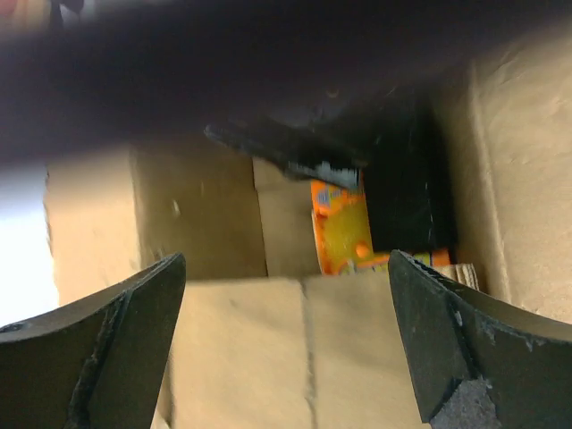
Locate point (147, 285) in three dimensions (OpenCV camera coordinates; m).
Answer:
(-0.045, 0.022, 0.109)

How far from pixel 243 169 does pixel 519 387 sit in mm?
316

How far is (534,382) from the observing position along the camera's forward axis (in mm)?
60

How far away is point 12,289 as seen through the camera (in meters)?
0.606

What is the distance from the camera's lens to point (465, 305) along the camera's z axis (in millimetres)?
87

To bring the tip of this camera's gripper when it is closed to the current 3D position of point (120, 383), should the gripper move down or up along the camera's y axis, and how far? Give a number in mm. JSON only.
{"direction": "down", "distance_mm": 26}

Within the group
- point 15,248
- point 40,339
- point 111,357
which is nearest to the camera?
point 40,339

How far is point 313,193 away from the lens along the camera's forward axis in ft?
1.030

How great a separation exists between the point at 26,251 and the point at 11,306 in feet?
0.329

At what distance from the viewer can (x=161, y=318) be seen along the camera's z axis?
12.0cm

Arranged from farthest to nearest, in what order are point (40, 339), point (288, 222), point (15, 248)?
point (15, 248) → point (288, 222) → point (40, 339)

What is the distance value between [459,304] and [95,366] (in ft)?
0.295

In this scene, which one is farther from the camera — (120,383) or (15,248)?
(15,248)

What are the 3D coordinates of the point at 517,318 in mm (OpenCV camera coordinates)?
(51, 23, 78)

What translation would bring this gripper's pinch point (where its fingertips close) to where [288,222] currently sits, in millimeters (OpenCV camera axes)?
(-2, -12, 213)

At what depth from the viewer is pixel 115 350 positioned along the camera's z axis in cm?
9.0

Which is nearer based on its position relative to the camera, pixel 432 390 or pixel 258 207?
pixel 432 390

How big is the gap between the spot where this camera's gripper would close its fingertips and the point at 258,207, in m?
0.227

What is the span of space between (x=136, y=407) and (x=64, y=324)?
0.134 ft

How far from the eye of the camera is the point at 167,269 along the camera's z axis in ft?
0.414

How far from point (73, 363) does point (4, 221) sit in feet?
2.157

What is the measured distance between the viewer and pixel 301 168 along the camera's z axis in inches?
7.86

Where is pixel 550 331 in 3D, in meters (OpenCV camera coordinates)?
(0.051, 0.023, 0.068)

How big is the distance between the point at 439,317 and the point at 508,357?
0.031 metres

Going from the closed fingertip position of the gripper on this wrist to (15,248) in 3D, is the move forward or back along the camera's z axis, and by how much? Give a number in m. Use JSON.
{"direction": "forward", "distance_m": 0.446}

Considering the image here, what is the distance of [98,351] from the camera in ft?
0.269

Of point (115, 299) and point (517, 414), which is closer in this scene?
point (517, 414)
